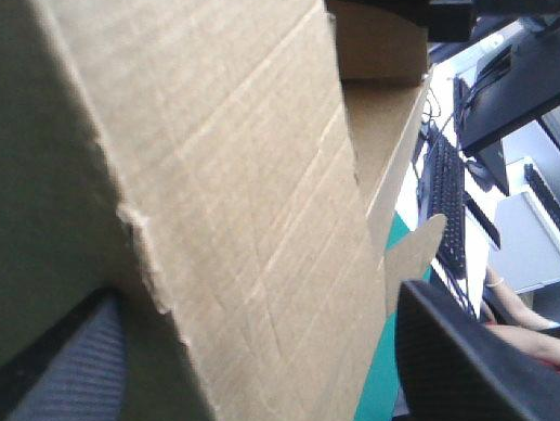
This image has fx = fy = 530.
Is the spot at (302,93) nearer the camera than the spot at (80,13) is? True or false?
false
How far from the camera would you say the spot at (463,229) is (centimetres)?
Close to 90.7 cm.
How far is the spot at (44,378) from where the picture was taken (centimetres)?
8.1 cm or so.
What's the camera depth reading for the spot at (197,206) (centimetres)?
The camera is 11.8 cm from the spot at (197,206).
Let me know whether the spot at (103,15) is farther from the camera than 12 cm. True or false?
false
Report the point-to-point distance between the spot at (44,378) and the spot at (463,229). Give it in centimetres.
Approximately 89.2 cm.
